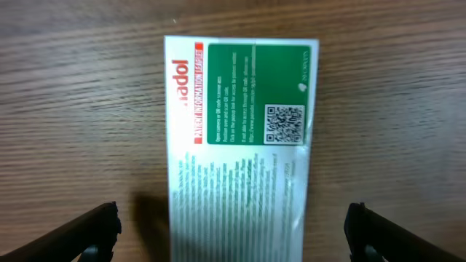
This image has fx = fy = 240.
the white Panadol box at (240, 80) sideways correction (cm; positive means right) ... +0.3
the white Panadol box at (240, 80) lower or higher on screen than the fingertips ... higher
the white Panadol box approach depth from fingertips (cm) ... 0.9
